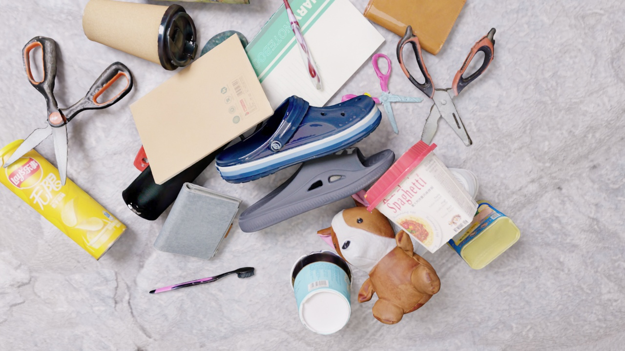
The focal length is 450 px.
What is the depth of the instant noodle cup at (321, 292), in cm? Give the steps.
Opposite edges: (321, 250), (321, 334)
Actual span parallel to the image plane ≈ 13.8 cm
Span in pixels = 334 - 250 = 84 px
Distance from the camera = focal length * actual span / span in pixels = 450 * 13.8 / 84 = 73.9 cm
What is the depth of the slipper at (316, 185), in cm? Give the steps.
Opposite edges: (240, 214), (394, 156)
Actual span parallel to the image plane ≈ 25.6 cm
Span in pixels = sqrt((394 - 240)^2 + (214 - 156)^2) = 165 px
Distance from the camera = focal length * actual span / span in pixels = 450 * 25.6 / 165 = 69.8 cm
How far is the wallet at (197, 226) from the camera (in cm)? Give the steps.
Opposite edges: (212, 190), (180, 255)
Actual span parallel to the image plane ≈ 11.8 cm
Span in pixels = sqrt((212 - 180)^2 + (255 - 190)^2) = 72 px
Distance from the camera = focal length * actual span / span in pixels = 450 * 11.8 / 72 = 73.8 cm
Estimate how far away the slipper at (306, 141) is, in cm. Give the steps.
Opposite edges: (215, 160), (376, 105)
Actual span parallel to the image plane ≈ 25.0 cm
Span in pixels = sqrt((376 - 215)^2 + (160 - 105)^2) = 170 px
Distance from the camera = focal length * actual span / span in pixels = 450 * 25.0 / 170 = 66.2 cm
